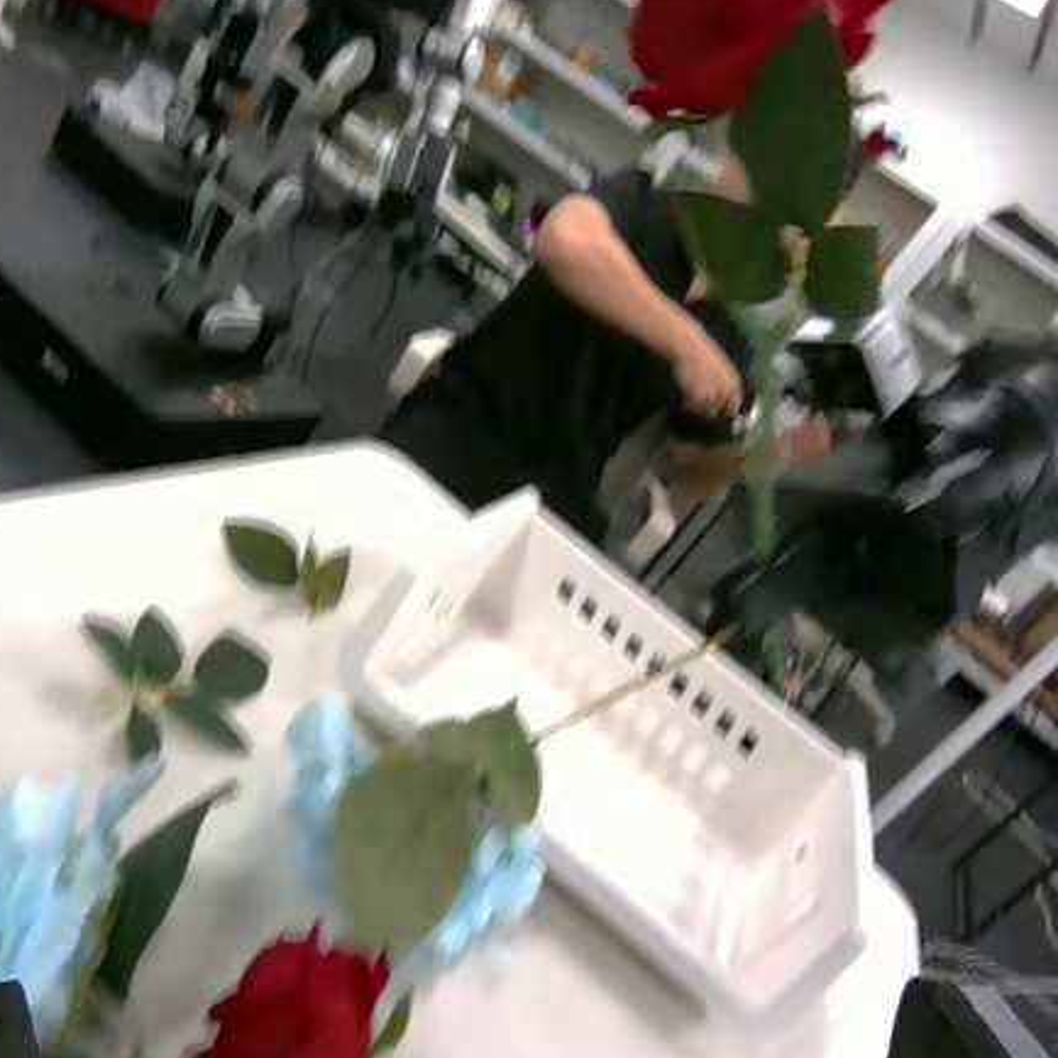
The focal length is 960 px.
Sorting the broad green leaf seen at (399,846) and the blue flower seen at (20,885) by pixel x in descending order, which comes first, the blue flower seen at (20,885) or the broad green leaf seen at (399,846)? the broad green leaf
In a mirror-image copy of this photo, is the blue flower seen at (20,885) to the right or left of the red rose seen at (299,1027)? right
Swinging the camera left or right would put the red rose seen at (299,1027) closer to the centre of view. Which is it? left
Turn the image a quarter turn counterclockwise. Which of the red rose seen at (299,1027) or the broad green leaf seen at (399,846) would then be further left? the broad green leaf
